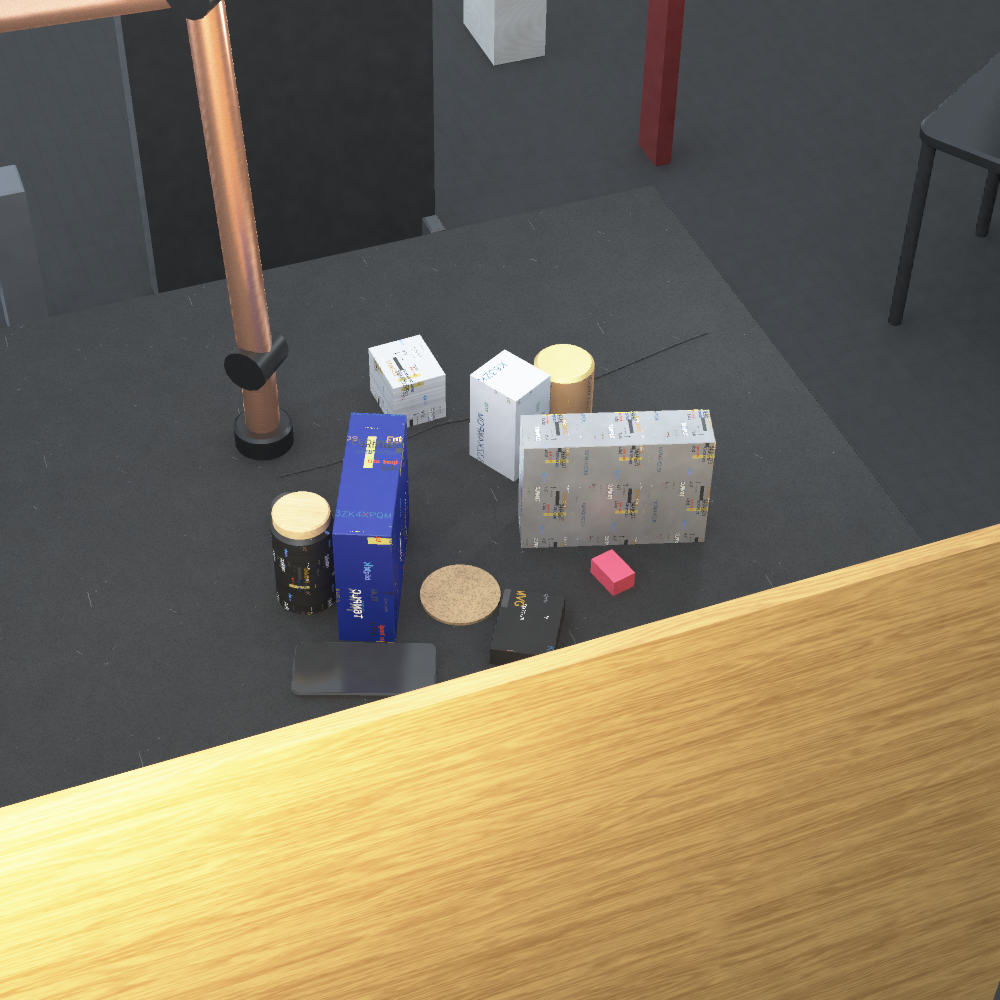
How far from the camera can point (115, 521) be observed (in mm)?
2318

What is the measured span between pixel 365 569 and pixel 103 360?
62.0 cm

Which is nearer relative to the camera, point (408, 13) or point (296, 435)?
point (296, 435)

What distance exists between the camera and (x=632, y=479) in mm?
2226

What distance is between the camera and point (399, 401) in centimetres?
240.8

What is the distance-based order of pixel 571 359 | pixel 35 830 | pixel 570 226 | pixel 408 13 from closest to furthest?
1. pixel 35 830
2. pixel 571 359
3. pixel 570 226
4. pixel 408 13

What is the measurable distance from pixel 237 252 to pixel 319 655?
462 millimetres

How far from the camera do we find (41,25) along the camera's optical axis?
204.7 cm

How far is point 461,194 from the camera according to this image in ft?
13.964

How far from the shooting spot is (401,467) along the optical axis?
216.6 centimetres

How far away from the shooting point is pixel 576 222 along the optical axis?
2.760m

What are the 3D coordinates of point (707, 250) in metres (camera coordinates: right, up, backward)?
(0.438, 0.527, -4.121)

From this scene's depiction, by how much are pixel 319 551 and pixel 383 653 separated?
134mm

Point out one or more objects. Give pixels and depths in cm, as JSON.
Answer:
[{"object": "jar", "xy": [303, 552], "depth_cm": 213.6}, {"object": "block", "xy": [612, 572], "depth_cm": 223.7}]

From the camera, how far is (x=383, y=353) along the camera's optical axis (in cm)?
243.6

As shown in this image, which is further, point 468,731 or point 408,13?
point 408,13

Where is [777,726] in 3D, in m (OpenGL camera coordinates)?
(0.265, -0.216, -1.864)

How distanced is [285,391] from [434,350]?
0.206 metres
